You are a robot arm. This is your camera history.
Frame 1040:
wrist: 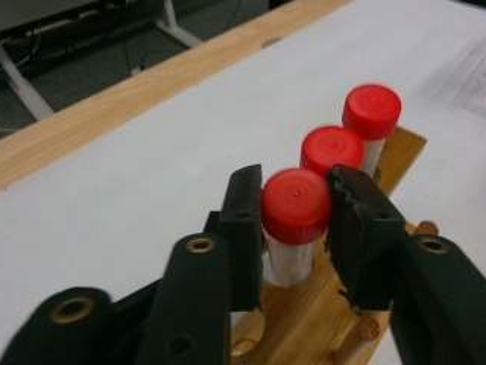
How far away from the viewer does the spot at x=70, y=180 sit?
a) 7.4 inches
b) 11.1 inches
b

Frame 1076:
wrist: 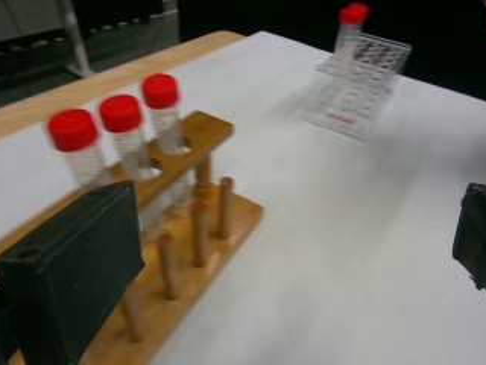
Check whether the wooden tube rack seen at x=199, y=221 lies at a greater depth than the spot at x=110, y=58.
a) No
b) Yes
a

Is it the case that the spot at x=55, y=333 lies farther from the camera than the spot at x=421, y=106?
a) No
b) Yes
a

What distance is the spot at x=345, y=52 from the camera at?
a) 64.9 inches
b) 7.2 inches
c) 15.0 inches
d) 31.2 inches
c

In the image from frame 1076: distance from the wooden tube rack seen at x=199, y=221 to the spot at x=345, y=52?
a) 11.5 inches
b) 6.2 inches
a

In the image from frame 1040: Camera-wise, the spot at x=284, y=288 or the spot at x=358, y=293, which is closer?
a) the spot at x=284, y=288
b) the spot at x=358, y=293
b

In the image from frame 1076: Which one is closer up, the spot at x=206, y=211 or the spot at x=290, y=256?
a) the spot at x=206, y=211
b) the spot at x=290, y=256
a

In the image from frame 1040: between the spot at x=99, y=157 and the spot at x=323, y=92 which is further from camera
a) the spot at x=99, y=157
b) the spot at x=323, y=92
b

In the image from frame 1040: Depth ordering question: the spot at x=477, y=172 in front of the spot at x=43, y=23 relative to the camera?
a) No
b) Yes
b

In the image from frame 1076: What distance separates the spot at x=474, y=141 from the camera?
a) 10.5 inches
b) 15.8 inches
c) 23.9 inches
b

